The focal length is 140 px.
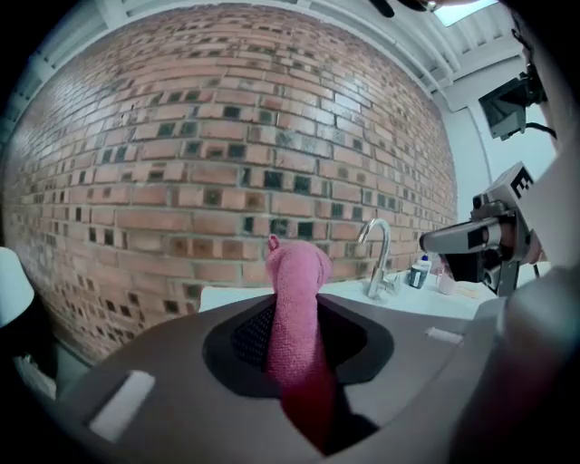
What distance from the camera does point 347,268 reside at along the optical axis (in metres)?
0.425

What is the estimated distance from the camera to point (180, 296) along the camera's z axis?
0.286m

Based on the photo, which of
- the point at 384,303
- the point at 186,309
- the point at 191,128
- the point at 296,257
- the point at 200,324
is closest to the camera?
the point at 200,324

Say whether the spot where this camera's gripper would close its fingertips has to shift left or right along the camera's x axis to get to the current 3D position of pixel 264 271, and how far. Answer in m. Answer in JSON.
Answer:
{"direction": "left", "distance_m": 0.081}

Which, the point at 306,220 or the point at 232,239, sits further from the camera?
the point at 306,220

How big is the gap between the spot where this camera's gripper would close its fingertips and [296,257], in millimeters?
31

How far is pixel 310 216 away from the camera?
1.208 ft

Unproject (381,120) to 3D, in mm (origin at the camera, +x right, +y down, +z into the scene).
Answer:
(391, -476, 435)

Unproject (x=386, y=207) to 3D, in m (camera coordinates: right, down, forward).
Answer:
(0.359, -0.081, 0.458)

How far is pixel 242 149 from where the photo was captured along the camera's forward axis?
0.988 ft

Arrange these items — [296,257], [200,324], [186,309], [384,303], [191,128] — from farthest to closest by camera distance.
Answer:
[384,303], [186,309], [191,128], [296,257], [200,324]

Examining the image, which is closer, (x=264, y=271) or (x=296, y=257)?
(x=296, y=257)

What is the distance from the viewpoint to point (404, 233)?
509 mm

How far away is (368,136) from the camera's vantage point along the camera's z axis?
0.413 m

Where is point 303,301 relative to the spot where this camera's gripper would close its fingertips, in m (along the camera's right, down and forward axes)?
(-0.001, -0.007, -0.029)

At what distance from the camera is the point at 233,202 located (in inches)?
12.15

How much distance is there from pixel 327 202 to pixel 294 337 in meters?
0.358

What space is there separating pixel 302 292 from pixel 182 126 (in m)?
0.453

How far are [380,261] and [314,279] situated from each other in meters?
0.388

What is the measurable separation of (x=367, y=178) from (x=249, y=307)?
49.9cm

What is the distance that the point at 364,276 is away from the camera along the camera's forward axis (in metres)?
0.453

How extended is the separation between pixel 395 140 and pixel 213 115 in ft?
2.316

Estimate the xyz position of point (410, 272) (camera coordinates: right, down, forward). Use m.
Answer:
(0.572, 0.209, 0.526)

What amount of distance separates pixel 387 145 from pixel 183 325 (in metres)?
0.715

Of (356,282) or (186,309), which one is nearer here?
(186,309)

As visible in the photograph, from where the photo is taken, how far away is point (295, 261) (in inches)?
4.16

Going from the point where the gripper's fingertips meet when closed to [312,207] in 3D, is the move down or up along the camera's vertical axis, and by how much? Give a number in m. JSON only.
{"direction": "up", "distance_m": 0.112}
